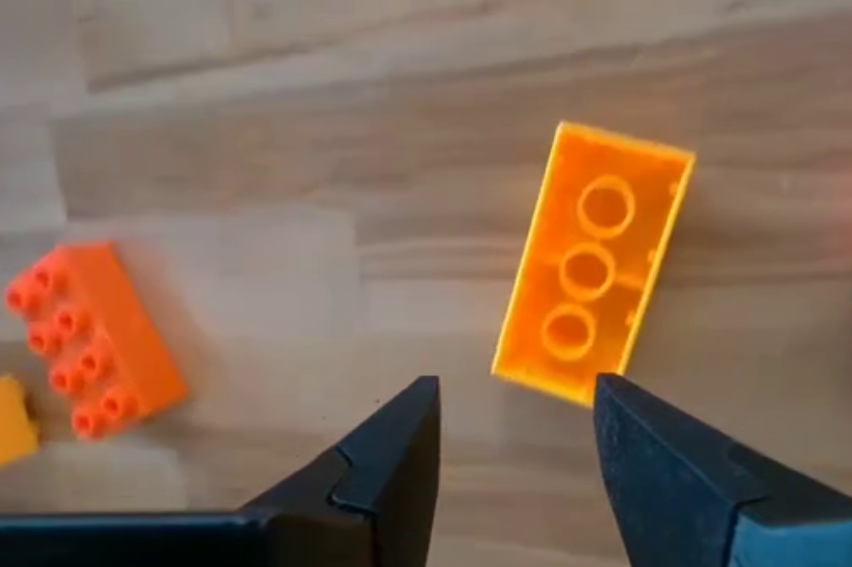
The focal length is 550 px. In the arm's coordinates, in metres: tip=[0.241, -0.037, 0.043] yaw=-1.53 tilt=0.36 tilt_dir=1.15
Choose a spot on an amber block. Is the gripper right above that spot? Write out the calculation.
Amber block: pixel (591, 264)
Going straight down, the gripper lands at: (554, 351)
Gap right in the picture ~ 0.009 m
Gap up in the picture ~ 0.022 m
Picture right, in the arm's axes = (cos(yaw), sin(yaw)) = (cos(-1.53), sin(-1.53)) = (0.041, -0.999)
Picture up, in the arm's axes = (-sin(yaw), cos(yaw)) = (0.999, 0.041)
Move = gap right * picture right + gap up * picture up = 0.009 * (0.041, -0.999) + 0.022 * (0.999, 0.041) = (0.022, -0.008) m
Target = tip + move = (0.241, -0.037) + (0.022, -0.008) = (0.263, -0.045) m
Length of the move = sqrt(0.022**2 + (-0.008)**2) = 0.023 m
Lined up (within 0.02 m)? 0.023 >= 0.02, so no
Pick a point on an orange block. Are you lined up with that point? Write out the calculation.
Orange block: pixel (94, 335)
Going straight down, the gripper lands at: (554, 351)
Gap right in the picture ~ -0.155 m
Gap up in the picture ~ -0.009 m, after correcting for the viewing angle (in raw pixels, the point is above the landing spot)
Picture right, in the arm's axes = (cos(yaw), sin(yaw)) = (cos(-1.53), sin(-1.53)) = (0.041, -0.999)
Picture up, in the arm's axes = (-sin(yaw), cos(yaw)) = (0.999, 0.041)
Move = gap right * picture right + gap up * picture up = -0.155 * (0.041, -0.999) + (-0.009) * (0.999, 0.041) = (-0.015, 0.154) m
Target = tip + move = (0.241, -0.037) + (-0.015, 0.154) = (0.226, 0.117) m
Length of the move = sqrt((-0.015)**2 + 0.154**2) = 0.155 m
Lined up (within 0.02 m)? 0.155 >= 0.02, so no
